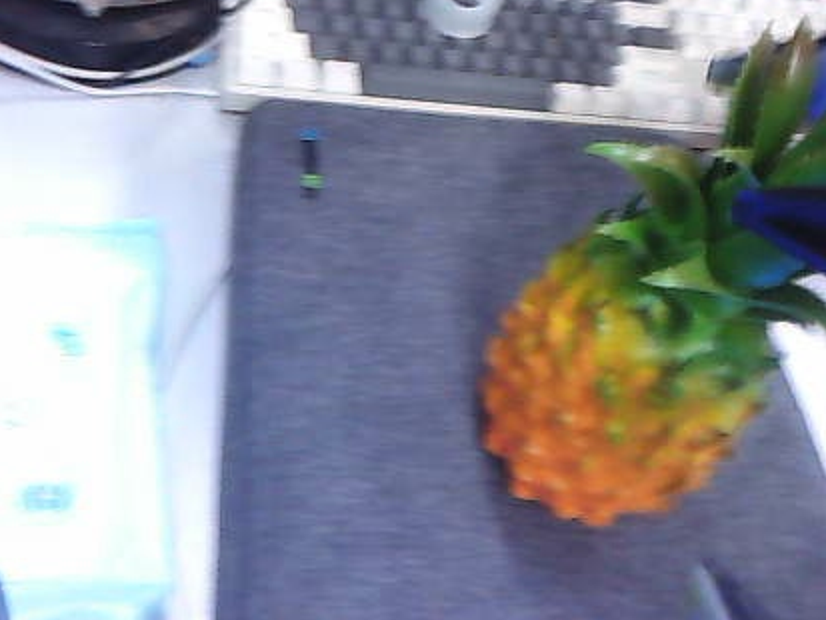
**If you push the pineapple seen at (623, 375) sideways from its left side, as seen from the camera, does it move away from the gripper or toward the gripper?**
away from the gripper

**If the robot turned its wrist camera as little as possible so that the pineapple seen at (623, 375) ended up dead centre, would it turn left or right?**
right

